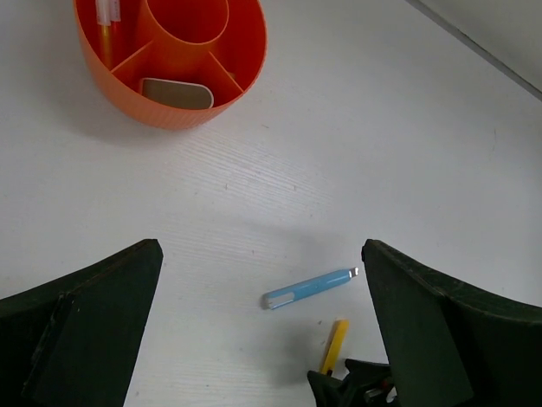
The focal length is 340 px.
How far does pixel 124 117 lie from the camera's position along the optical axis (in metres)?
0.333

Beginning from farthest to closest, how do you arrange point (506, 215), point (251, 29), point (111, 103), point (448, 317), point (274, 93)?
point (506, 215), point (274, 93), point (111, 103), point (251, 29), point (448, 317)

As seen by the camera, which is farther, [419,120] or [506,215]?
[506,215]

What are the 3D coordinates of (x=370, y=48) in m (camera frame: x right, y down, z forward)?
(0.140, -0.218, 0.477)

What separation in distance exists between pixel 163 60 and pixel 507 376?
28.2 centimetres

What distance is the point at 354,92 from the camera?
1.516 feet

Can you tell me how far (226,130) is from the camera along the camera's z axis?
38.0 centimetres

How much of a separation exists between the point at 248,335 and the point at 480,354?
13.67 inches

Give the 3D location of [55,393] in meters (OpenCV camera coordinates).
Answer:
(-0.051, 0.045, 0.080)

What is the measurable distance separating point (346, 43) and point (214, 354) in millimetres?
425

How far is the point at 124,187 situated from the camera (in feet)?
1.087

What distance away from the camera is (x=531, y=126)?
0.660 m

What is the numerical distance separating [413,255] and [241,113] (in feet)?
1.074

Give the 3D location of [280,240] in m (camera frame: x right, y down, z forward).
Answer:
(0.012, 0.044, 0.405)

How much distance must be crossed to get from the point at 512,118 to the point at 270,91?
51.0 centimetres

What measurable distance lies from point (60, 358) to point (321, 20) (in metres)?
0.469

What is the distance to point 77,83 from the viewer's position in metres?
0.317

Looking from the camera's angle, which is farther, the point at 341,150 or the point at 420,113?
the point at 420,113

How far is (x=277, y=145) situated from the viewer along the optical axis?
40.8 cm

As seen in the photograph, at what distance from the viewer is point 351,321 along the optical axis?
449 mm

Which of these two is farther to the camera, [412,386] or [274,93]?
[274,93]

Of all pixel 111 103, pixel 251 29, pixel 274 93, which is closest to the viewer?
pixel 251 29

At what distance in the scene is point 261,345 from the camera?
39.0cm
